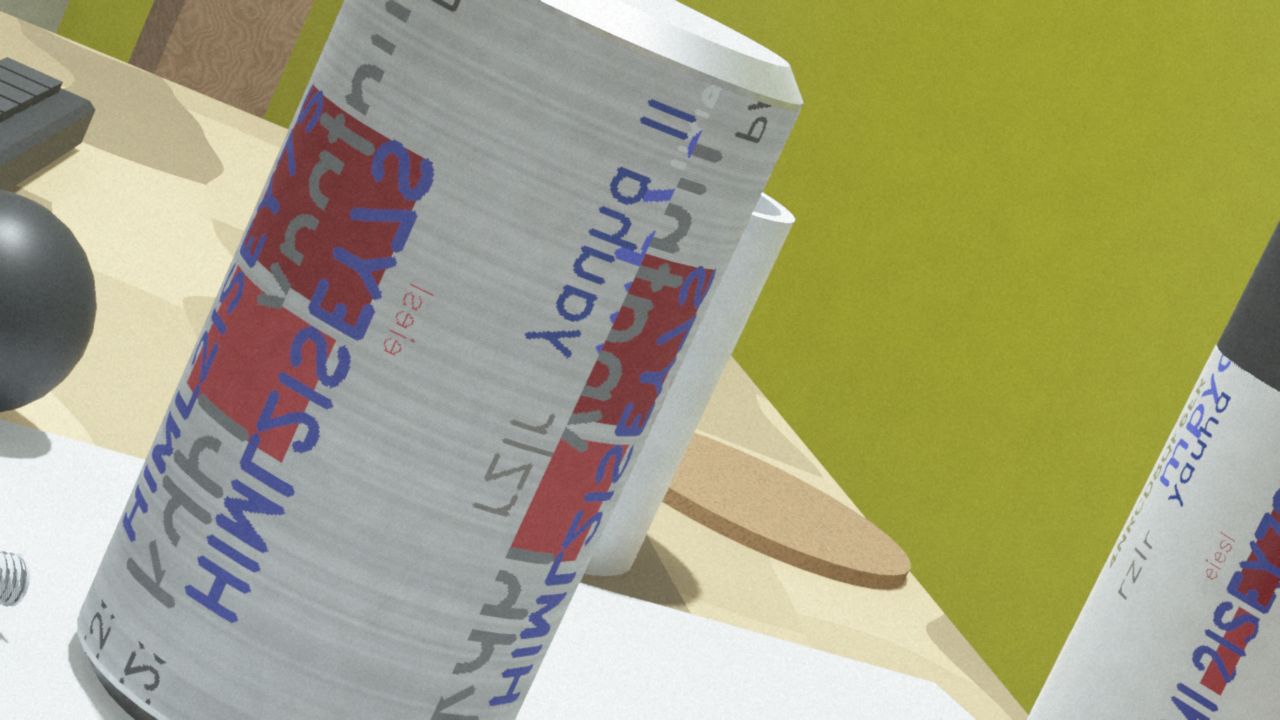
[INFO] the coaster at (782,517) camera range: 70.5cm
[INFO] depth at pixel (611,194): 38.4cm
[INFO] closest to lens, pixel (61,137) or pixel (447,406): Pixel (447,406)
